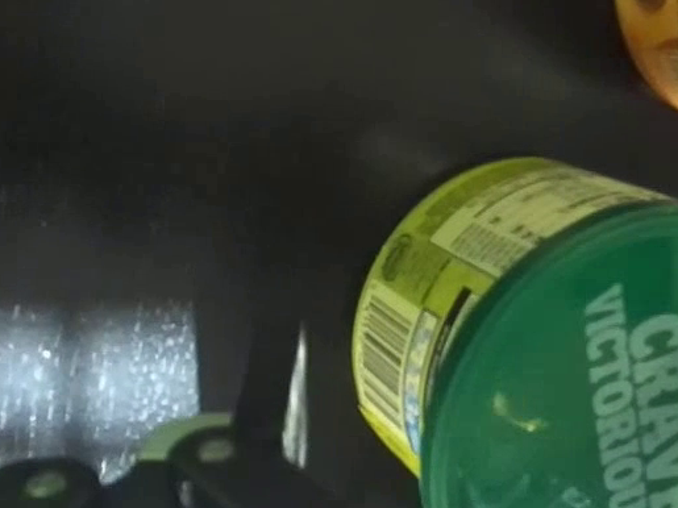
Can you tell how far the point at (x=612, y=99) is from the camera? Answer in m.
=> About 0.232 m.
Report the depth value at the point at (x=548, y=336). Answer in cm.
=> Roughly 16.4 cm from the viewpoint.
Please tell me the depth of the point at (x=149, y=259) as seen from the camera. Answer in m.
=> Somewhere near 0.199 m.
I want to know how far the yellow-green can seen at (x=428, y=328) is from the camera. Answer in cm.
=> Somewhere near 18.5 cm.
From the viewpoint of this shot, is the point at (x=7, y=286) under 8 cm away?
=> no
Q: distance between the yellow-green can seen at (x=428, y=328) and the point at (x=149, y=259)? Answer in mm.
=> Best guess: 59 mm.
